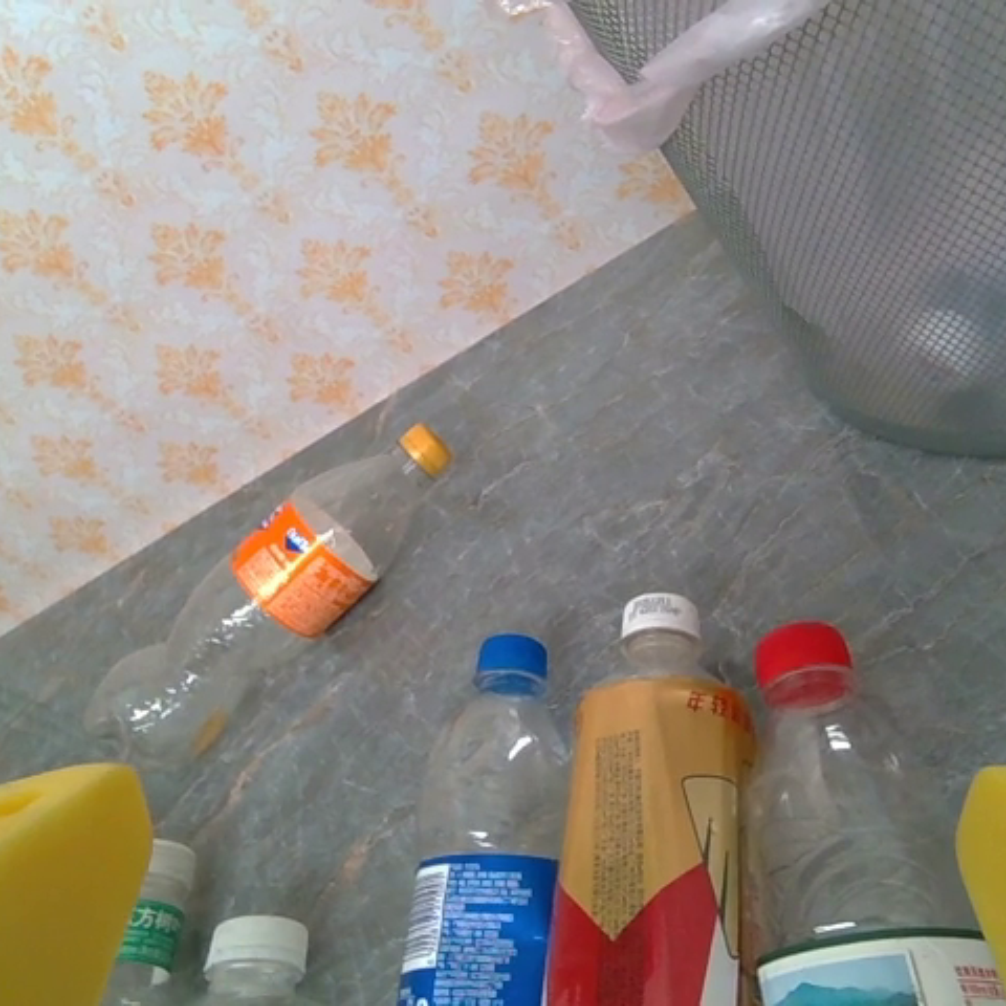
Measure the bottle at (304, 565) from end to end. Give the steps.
True size ~ 24.6 cm
Opposite edges: (125, 743), (435, 437)
Size in the image = sqrt((435 - 125)**2 + (743 - 437)**2) = 436 px
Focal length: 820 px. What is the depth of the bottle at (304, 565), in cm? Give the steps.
Distance from the camera = focal length * true size / size in the image = 820 * 24.6 / 436 = 46.3 cm
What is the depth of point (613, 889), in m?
0.237
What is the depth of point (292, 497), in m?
0.464
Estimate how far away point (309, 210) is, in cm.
51.8
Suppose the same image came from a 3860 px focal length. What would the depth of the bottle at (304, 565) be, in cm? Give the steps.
Distance from the camera = focal length * true size / size in the image = 3860 * 24.6 / 436 = 217.8 cm
